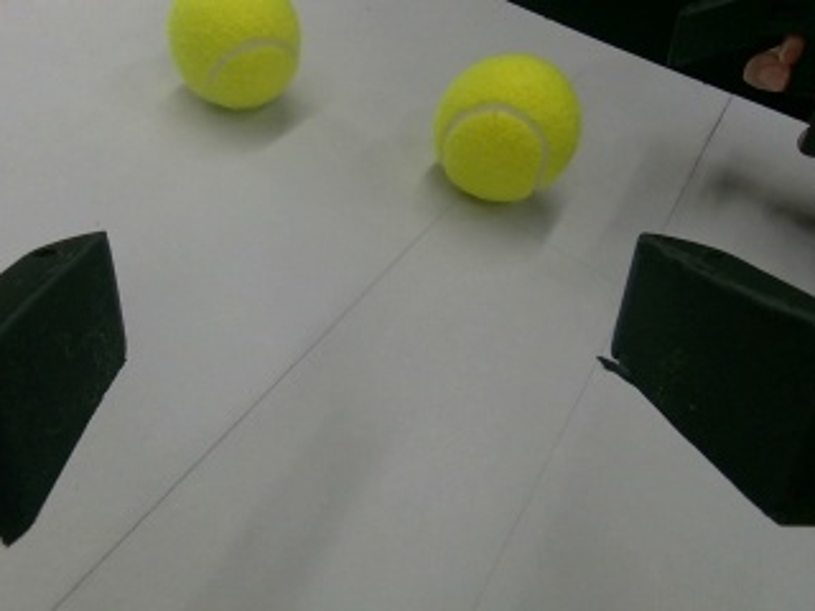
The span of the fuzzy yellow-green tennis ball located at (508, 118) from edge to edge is 2.5 inches.
